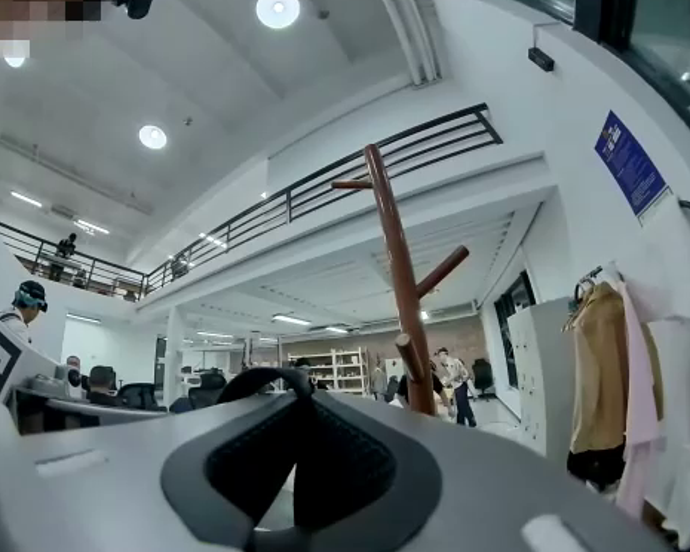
As for point (448, 178) and point (347, 174), the farther away is point (347, 174).
As the crow flies, point (347, 174) to point (261, 244) is 138 centimetres.
Comparing point (413, 208) with point (261, 244), the nearer to the camera is point (413, 208).
Point (343, 247) lies at roughly 218 centimetres from the camera.
Ranking point (402, 318) and point (488, 376) by depth, the farther comes out as point (488, 376).
The distance separating point (343, 247) and point (448, 178) is roughly 114 centimetres.
